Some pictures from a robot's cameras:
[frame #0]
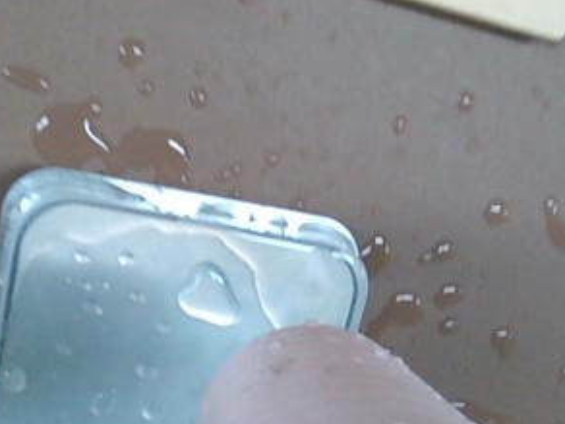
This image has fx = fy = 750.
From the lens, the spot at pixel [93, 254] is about 26.9 cm away.
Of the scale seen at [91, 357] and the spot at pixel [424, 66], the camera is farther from the spot at pixel [424, 66].
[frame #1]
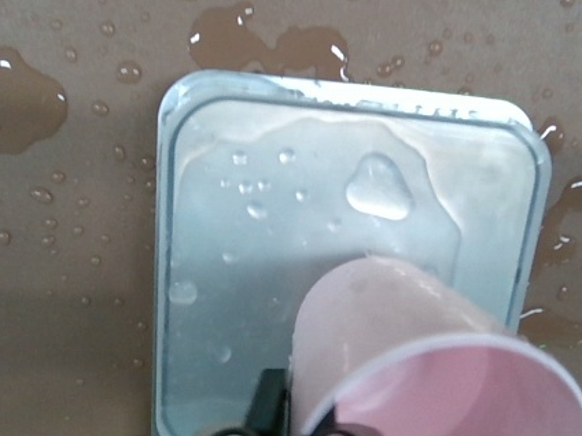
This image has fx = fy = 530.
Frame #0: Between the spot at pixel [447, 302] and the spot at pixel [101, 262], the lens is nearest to the spot at pixel [101, 262].
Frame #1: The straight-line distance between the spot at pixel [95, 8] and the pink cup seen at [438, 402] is 19.1 cm.
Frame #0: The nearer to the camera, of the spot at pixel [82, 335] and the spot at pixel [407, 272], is the spot at pixel [82, 335].
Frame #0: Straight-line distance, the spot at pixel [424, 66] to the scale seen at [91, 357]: 18.9 cm.
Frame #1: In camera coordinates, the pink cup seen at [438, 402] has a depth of 18.0 cm.
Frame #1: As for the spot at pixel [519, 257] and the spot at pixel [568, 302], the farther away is the spot at pixel [568, 302].
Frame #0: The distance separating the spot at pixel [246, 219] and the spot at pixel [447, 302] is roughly 12.5 cm.
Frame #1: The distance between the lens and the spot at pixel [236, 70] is 21.4 cm.
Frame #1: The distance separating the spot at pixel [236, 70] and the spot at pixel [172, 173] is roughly 5.6 cm.
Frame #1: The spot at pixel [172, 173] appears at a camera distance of 18.4 cm.
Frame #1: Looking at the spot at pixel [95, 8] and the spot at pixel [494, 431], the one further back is the spot at pixel [95, 8].
